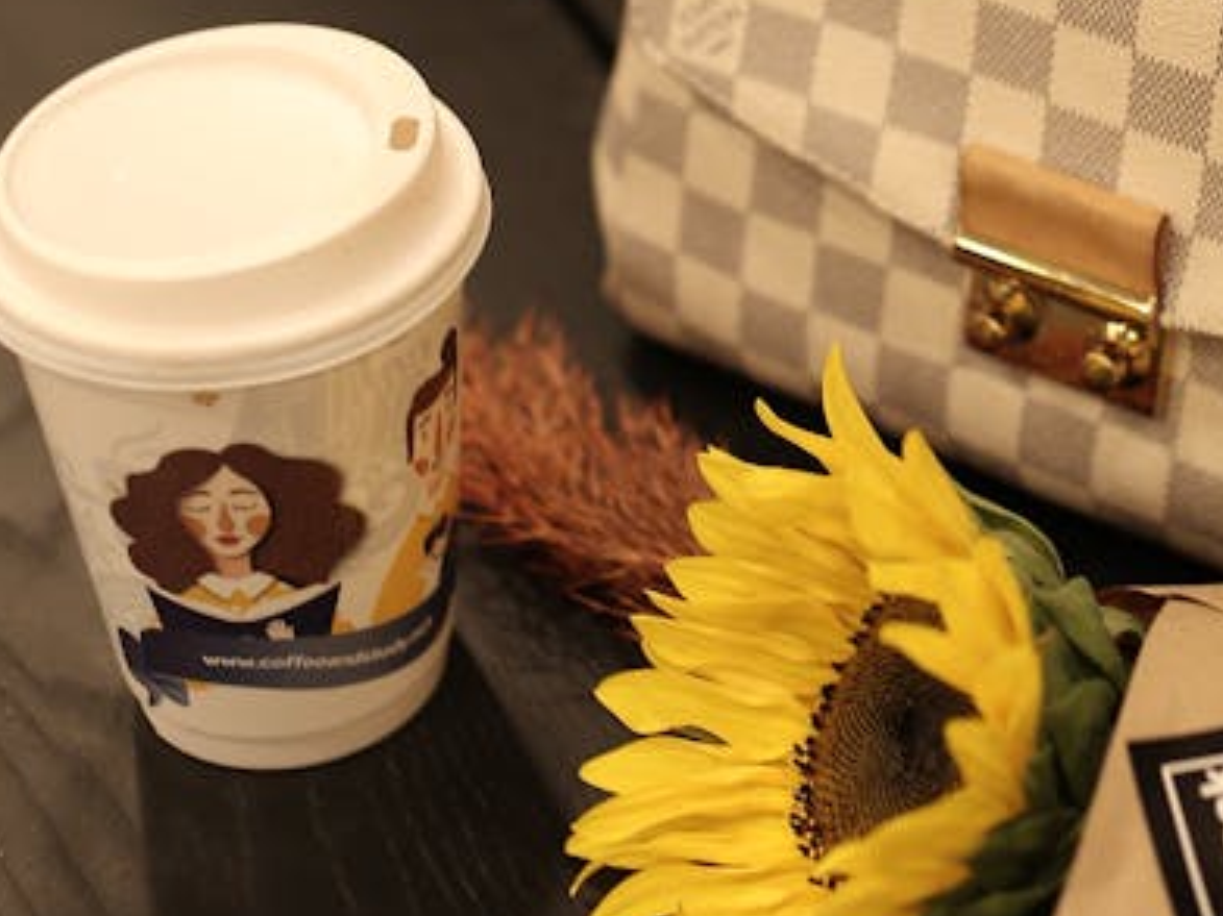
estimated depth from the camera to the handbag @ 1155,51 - 95.6 centimetres
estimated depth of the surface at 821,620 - 89.5 centimetres
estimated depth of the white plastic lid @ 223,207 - 90.4 centimetres
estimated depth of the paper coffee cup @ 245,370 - 88.4 centimetres
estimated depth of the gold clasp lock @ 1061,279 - 97.3 centimetres
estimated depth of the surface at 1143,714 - 88.4 centimetres
